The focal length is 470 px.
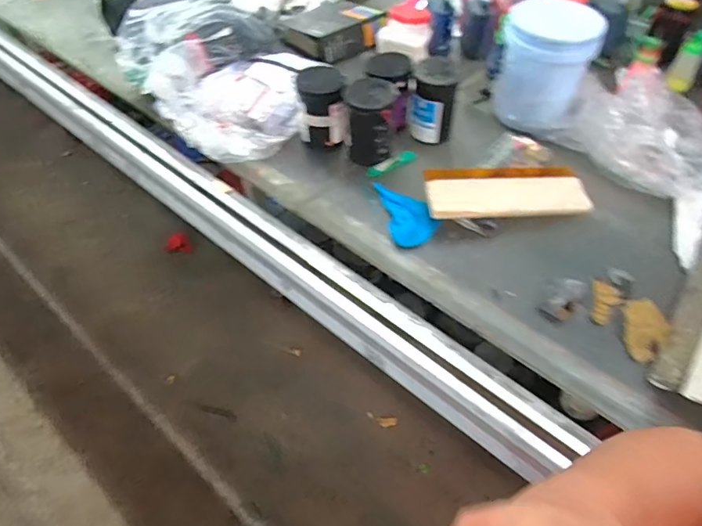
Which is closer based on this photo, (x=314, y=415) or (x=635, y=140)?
(x=635, y=140)

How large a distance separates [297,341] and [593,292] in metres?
1.025

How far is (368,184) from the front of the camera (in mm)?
987

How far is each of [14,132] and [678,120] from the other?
2463 mm

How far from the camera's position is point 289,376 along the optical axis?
5.108 ft

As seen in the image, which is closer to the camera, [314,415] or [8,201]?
[314,415]

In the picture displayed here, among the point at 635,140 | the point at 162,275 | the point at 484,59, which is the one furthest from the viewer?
the point at 162,275

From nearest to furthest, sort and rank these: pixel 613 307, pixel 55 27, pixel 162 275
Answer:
pixel 613 307 → pixel 55 27 → pixel 162 275

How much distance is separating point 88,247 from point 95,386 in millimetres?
601

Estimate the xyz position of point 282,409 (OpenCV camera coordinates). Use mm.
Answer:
(-209, 458, 1509)

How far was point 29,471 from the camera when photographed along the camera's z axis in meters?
1.381

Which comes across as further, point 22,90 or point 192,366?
point 192,366

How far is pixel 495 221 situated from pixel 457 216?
79mm

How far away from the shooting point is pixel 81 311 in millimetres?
1760

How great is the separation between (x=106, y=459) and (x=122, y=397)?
0.184 meters

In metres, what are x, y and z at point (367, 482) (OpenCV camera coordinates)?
(0.051, 0.628, 1.371)

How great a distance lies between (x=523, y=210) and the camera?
899mm

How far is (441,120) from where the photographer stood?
3.295 feet

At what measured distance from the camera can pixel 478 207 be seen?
0.887 m

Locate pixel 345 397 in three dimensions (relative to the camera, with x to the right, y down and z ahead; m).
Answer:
(-0.014, 0.428, 1.527)

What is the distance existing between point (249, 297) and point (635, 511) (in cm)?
152.8

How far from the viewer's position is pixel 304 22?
1.269 m

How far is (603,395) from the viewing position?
705 millimetres
